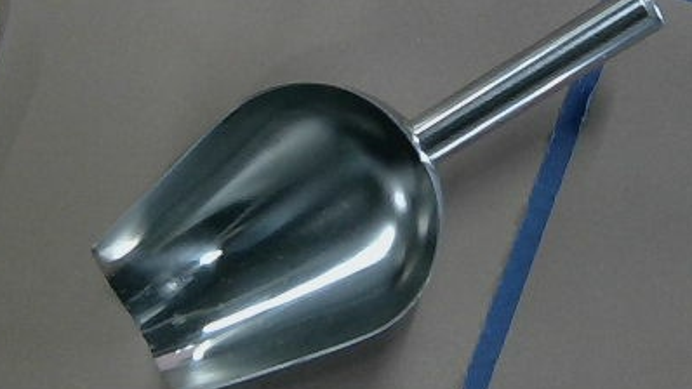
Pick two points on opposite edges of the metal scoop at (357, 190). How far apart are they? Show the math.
Physical span ~ 23.9 cm
Edges: (134, 319), (660, 17)
Apparent span = sqrt((660 - 134)**2 + (319 - 17)**2) = 607 px
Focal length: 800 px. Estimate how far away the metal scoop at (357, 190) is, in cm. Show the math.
Distance = focal length * physical span / apparent span = 800 * 23.9 / 607 = 31.5 cm
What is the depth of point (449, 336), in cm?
32.7
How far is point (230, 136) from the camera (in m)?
0.30
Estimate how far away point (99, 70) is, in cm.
34.5
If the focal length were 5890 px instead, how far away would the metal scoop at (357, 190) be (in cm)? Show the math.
Distance = focal length * physical span / apparent span = 5890 * 23.9 / 607 = 231.9 cm
